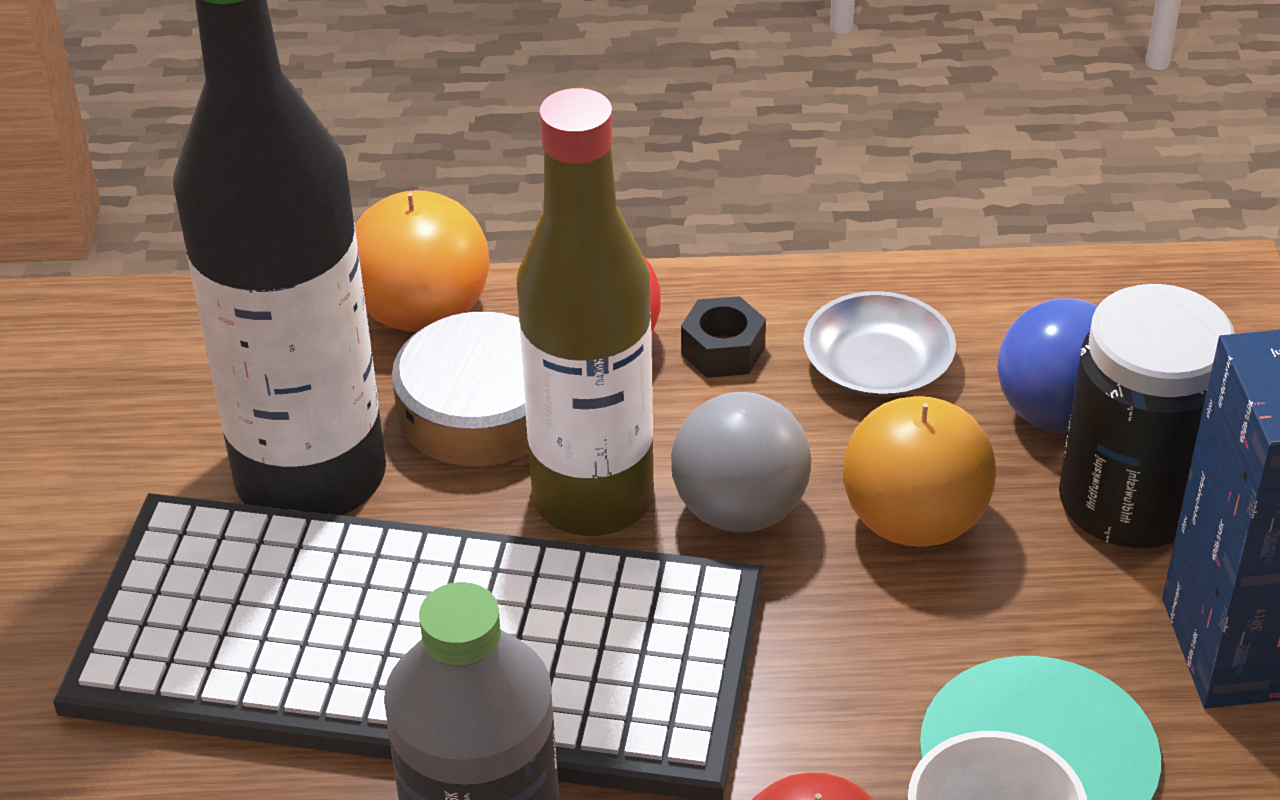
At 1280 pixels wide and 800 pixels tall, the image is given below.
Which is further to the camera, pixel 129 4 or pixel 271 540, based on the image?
pixel 129 4

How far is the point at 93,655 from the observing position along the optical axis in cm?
101.5

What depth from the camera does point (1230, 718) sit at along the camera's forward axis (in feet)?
3.282

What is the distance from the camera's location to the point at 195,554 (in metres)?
1.059

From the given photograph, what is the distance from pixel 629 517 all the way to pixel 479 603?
0.800 ft

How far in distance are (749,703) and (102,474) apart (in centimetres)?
34.9

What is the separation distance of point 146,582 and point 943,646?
1.211 feet

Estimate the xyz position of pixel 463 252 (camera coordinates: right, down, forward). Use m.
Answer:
(-0.090, -0.076, 1.156)

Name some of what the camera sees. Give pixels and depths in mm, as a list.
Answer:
- bottle (470, 707): 852 mm
- can (463, 390): 1110 mm

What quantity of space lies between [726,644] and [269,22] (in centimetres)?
33.8

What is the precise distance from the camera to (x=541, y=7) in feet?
9.159

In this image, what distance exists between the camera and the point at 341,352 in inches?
40.75

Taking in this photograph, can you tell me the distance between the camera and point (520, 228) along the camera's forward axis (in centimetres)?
248.2

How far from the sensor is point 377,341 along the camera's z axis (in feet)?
3.902

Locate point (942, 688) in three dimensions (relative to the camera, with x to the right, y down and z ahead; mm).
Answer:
(135, 129, 1010)

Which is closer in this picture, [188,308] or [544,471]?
[544,471]

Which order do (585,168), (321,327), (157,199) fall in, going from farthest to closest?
(157,199) → (321,327) → (585,168)

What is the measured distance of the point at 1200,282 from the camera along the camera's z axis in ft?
3.978
